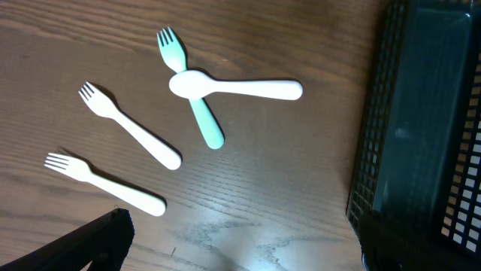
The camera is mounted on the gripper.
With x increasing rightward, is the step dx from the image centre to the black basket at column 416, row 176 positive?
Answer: Yes
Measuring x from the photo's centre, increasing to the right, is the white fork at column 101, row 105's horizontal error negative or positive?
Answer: Negative
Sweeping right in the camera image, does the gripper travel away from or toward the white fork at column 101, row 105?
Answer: Away from
